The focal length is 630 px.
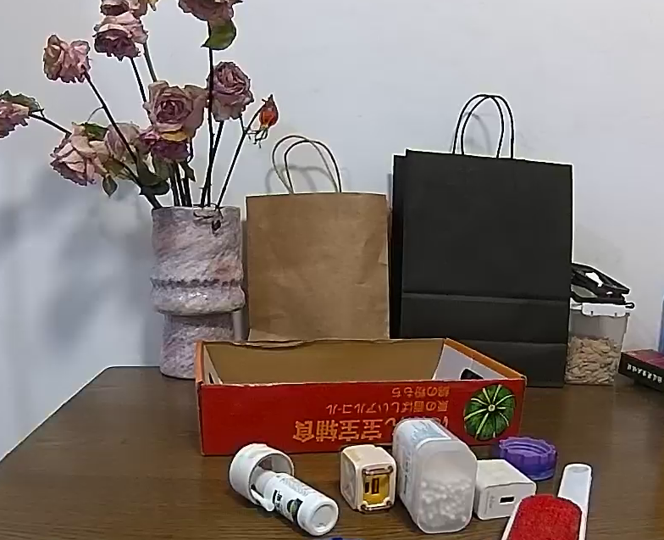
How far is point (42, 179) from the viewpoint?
0.938 metres

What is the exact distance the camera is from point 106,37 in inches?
26.65

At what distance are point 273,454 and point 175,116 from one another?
0.451 meters

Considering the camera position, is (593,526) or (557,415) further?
(557,415)

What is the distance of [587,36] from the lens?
0.974 metres

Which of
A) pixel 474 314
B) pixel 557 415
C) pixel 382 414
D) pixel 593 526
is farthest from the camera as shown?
pixel 474 314

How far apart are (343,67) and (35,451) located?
70.7 centimetres

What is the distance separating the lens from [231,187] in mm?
959

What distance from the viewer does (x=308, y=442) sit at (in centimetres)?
57.8

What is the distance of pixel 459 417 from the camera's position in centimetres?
60.7

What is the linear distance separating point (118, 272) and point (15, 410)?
30.6 cm

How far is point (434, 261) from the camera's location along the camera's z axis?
872mm

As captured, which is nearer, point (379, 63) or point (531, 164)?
point (531, 164)

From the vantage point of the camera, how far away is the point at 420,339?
831 millimetres

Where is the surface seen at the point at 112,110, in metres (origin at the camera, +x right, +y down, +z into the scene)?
(-0.335, -0.260, 0.931)

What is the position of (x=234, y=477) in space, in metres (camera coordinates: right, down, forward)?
(-0.074, 0.158, 0.461)

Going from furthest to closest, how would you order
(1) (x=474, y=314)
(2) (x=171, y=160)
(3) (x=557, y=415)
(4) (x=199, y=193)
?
(4) (x=199, y=193), (1) (x=474, y=314), (2) (x=171, y=160), (3) (x=557, y=415)

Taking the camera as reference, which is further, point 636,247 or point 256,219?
point 636,247

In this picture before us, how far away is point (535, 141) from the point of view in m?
0.982

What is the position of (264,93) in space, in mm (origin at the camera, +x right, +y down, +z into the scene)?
(-98, -275, 951)

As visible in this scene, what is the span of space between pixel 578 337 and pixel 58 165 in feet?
2.494

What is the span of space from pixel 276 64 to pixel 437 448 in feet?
2.303

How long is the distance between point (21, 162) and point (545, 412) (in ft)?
2.841
